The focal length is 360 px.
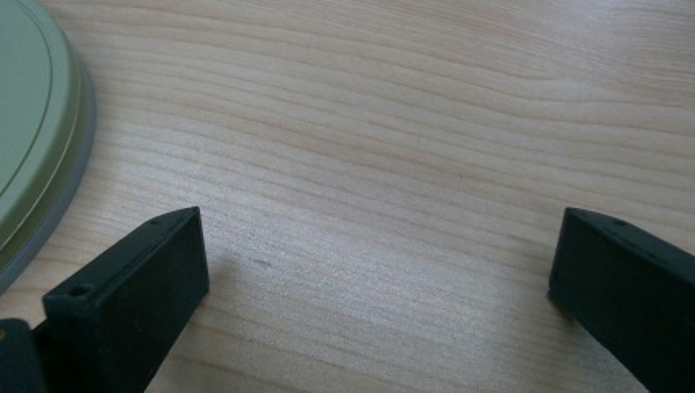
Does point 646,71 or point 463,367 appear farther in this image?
point 646,71

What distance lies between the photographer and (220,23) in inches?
5.52

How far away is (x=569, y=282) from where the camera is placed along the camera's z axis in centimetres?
7.7

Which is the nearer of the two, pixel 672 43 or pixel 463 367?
pixel 463 367

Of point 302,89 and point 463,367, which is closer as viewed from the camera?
point 463,367

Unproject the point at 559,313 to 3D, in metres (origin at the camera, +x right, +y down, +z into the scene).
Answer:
(0.054, 0.030, 0.090)

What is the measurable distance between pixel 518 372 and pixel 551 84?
3.77 inches

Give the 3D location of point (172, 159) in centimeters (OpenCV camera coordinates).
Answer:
(-5.5, -1.2, 11.2)

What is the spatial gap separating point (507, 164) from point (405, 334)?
0.060 m

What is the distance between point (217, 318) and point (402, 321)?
4.7 cm

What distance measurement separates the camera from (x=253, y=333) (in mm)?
89

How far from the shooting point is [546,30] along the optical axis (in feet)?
0.449

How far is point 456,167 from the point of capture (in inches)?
4.30

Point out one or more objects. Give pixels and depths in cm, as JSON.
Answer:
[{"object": "plate", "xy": [31, 123], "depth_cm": 10.6}]

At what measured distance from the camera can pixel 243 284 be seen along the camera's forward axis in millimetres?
95

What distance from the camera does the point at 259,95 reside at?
0.123 m

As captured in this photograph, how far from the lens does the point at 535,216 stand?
102 millimetres

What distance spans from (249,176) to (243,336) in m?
0.046
